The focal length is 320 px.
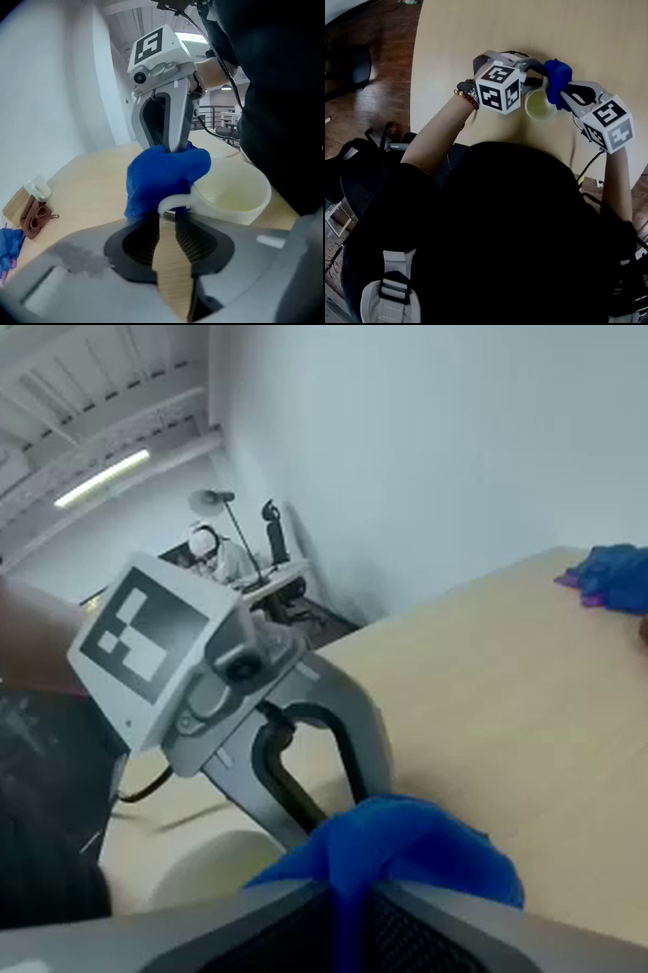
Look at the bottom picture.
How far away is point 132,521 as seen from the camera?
4140 millimetres

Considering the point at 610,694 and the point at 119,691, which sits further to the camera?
the point at 610,694

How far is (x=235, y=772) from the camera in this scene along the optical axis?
17.0cm

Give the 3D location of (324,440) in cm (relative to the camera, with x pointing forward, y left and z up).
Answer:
(165.5, 1.3, 111.2)

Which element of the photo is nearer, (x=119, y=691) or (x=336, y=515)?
(x=119, y=691)

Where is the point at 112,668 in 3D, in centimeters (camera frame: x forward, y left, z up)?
(15.0, 10.5, -0.6)

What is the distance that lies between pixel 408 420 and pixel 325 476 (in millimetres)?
924

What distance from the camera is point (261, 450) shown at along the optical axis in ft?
9.16

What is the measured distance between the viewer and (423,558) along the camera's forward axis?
1343 mm

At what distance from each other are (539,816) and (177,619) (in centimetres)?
25.1

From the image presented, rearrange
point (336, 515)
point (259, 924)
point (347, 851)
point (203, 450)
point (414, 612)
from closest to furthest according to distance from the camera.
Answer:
1. point (259, 924)
2. point (347, 851)
3. point (414, 612)
4. point (336, 515)
5. point (203, 450)

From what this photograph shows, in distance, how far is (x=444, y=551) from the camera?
1.18 m

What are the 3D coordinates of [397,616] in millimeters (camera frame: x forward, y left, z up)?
(580, -130, 60)

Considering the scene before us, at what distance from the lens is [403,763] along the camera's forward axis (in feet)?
0.88

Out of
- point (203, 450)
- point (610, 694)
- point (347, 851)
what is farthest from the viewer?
point (203, 450)

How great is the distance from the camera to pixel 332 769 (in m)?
0.30

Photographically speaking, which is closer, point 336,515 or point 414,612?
point 414,612

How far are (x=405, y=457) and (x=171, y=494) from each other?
4147 mm

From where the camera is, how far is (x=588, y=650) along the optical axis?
30.3 cm

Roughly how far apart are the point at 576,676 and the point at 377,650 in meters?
0.27

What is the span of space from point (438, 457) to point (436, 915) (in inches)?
46.54

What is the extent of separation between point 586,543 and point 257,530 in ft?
12.06

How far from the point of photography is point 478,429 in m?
0.76
